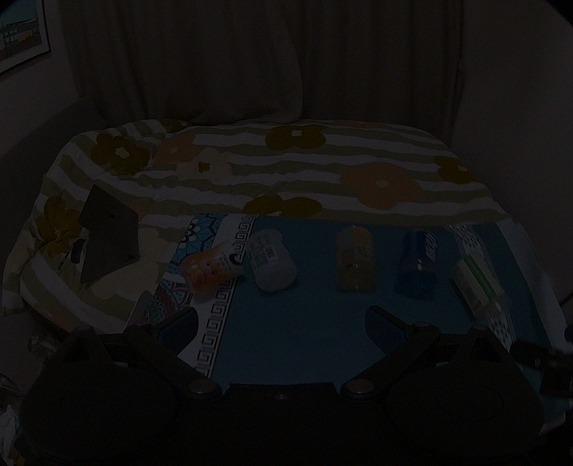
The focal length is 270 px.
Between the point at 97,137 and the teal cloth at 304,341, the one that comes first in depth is the teal cloth at 304,341.
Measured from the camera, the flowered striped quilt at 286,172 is 933 mm away.
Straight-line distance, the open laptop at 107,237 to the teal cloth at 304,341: 614 mm.
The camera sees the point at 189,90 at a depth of 1271 mm.
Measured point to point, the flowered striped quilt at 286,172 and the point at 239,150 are 276 mm apart.
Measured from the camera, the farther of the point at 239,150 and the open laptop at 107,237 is the point at 239,150.
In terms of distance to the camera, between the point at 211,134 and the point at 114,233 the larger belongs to the point at 211,134.
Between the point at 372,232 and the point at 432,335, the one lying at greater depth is the point at 372,232.
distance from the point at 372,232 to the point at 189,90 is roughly 1373 mm
